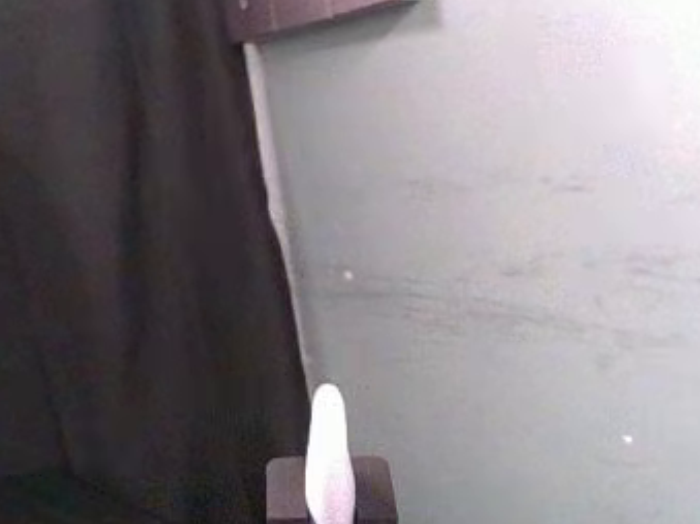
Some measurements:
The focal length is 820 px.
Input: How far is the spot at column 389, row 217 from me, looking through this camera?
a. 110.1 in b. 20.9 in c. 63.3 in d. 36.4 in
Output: d
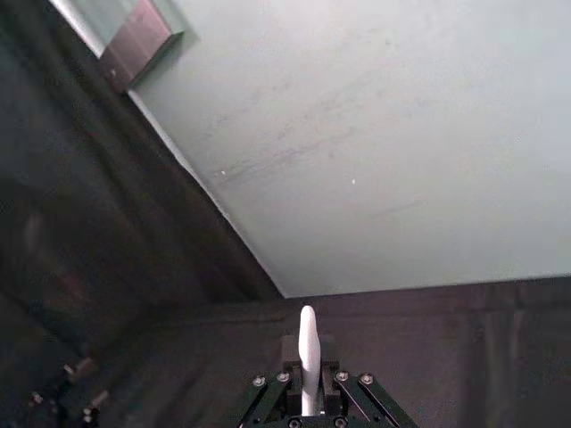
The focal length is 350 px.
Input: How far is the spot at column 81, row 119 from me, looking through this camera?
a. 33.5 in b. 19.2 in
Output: a
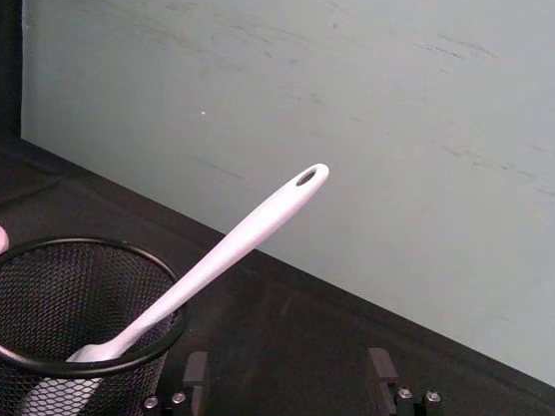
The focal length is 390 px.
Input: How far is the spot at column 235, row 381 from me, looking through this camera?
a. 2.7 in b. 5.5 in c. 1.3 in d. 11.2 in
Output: d
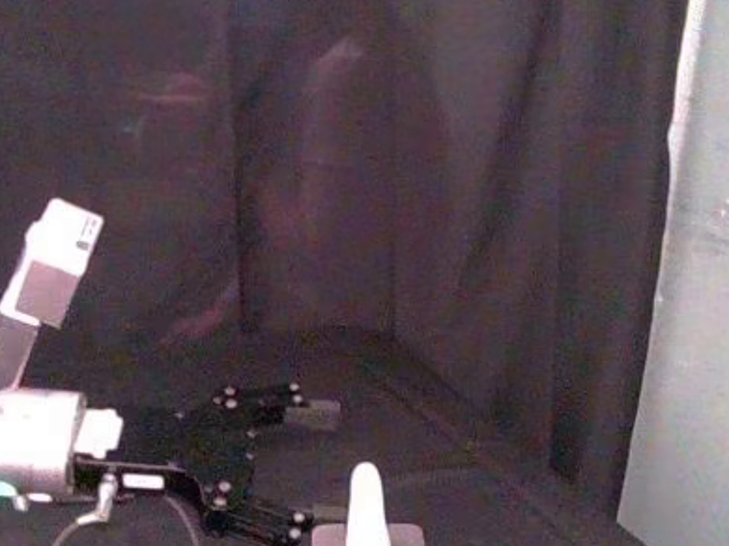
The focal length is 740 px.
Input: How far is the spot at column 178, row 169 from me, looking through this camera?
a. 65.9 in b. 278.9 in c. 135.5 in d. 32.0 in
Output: d
